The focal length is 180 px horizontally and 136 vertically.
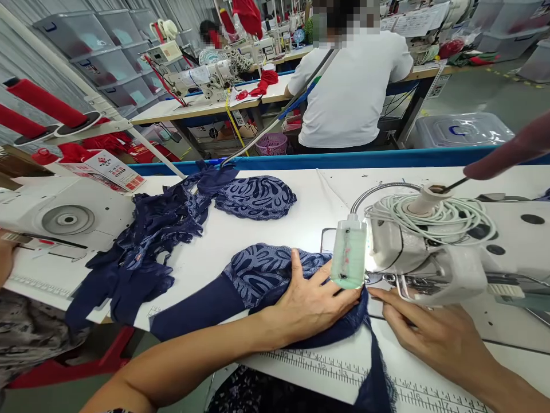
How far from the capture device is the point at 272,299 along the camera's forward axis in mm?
281

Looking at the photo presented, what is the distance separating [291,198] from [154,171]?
0.746 metres

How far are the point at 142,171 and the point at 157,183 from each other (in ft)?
0.849

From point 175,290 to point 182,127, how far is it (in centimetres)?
192.4

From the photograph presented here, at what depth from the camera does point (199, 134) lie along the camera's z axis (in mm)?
2506

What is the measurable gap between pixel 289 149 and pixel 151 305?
1921mm

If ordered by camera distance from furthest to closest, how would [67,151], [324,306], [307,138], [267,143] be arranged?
[267,143], [307,138], [67,151], [324,306]

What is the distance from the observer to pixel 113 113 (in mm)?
349

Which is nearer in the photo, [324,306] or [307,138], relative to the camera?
[324,306]

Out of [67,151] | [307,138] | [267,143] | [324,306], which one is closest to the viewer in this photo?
[324,306]

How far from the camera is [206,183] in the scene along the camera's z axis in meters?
0.558

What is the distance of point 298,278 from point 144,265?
12.26 inches

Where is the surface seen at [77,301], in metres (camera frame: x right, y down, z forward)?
(-0.412, 0.263, 0.345)

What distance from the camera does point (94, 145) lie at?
5.765 ft

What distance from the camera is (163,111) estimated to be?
140.5cm

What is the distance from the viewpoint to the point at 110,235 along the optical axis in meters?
0.419

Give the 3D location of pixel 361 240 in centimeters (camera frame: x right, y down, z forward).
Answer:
(7.9, 4.2, 17.5)

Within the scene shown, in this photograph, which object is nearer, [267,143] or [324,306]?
[324,306]

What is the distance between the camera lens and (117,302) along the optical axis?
319 mm

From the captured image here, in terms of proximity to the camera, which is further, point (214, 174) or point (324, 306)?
point (214, 174)

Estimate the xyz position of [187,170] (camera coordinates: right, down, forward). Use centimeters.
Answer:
(-36.1, -19.7, 70.9)

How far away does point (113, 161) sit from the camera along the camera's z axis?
54.6cm

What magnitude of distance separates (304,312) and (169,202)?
459 mm
